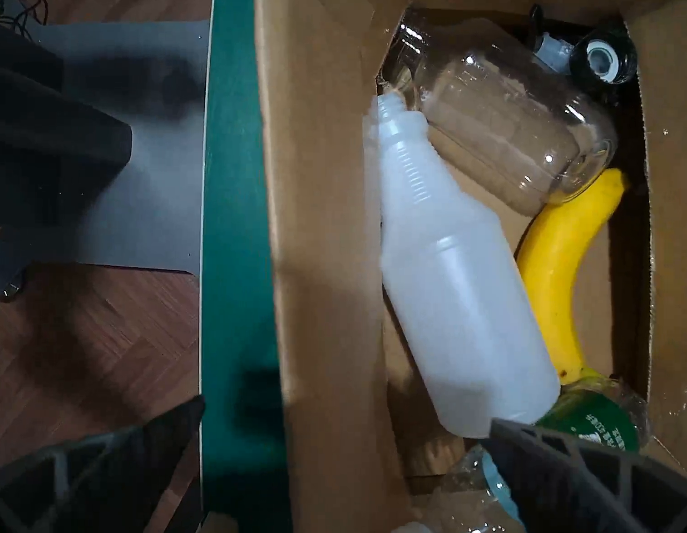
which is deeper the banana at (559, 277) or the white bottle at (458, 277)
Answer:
The banana
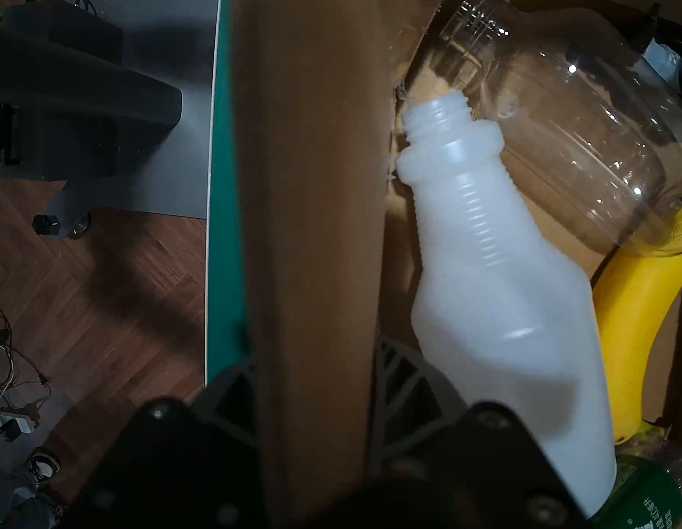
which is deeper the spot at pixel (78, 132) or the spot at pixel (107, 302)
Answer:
The spot at pixel (107, 302)
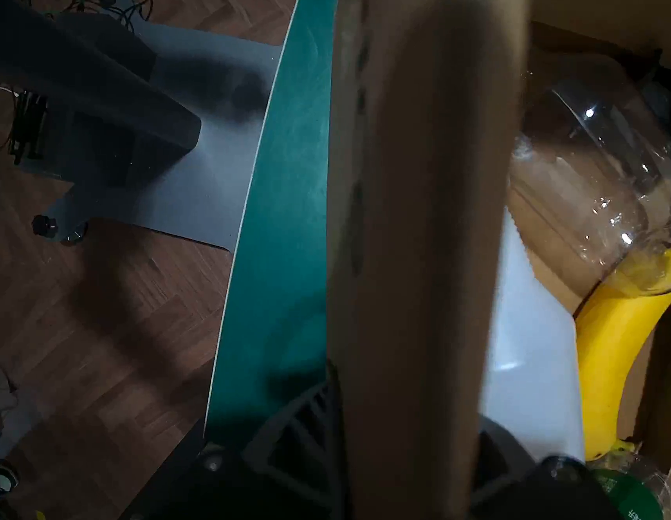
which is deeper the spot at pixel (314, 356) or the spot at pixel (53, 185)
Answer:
The spot at pixel (53, 185)
